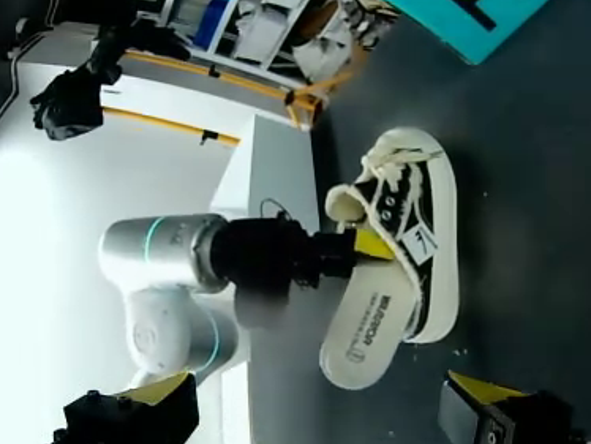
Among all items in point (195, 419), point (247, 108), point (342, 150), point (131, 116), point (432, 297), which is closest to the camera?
point (195, 419)

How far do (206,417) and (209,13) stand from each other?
2.508 metres

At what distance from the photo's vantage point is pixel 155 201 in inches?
71.11

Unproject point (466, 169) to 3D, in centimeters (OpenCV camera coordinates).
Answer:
(18.6, -6.2, 33.1)

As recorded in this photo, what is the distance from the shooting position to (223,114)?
225.2cm

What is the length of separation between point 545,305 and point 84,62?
2.735 metres

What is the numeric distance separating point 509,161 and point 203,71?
2.170m

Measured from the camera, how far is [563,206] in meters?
0.217

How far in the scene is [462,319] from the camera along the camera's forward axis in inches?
11.43

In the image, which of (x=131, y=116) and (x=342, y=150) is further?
(x=131, y=116)

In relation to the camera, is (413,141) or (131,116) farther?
(131,116)

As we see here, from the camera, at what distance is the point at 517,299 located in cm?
24.0

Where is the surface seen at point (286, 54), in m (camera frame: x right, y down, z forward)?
(-0.095, -1.416, 2.569)

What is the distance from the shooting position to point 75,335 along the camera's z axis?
1.304m

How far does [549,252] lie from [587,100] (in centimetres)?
15.0

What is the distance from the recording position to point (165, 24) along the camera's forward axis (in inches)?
80.72

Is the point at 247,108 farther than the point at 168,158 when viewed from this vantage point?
Yes

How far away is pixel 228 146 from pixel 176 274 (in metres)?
1.907

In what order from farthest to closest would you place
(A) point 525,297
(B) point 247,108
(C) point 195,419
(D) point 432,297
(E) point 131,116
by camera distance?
1. (B) point 247,108
2. (E) point 131,116
3. (D) point 432,297
4. (A) point 525,297
5. (C) point 195,419

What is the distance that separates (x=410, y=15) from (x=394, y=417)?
0.456 metres

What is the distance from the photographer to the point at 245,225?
1.167 ft

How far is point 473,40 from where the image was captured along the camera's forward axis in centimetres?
30.7

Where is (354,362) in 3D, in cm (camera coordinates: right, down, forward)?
(5.2, 12.5, 27.7)
